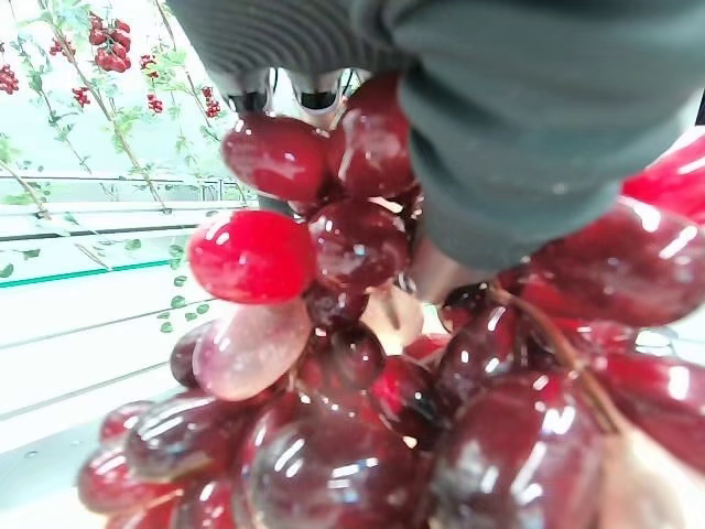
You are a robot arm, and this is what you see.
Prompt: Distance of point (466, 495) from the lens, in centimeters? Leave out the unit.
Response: 7.4

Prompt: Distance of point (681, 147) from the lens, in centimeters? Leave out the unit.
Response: 8.2

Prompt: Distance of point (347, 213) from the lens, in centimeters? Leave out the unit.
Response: 9.0

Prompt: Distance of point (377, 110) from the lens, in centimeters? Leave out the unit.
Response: 7.8

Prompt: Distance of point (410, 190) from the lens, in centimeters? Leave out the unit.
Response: 9.1

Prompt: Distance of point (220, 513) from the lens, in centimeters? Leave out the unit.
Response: 8.5

